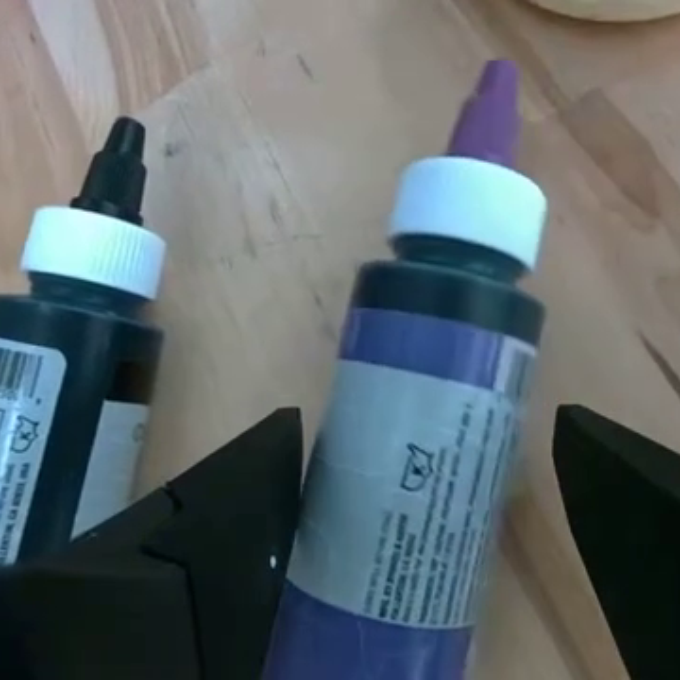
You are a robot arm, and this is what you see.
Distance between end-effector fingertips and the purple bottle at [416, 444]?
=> 1.8 cm in a straight line.
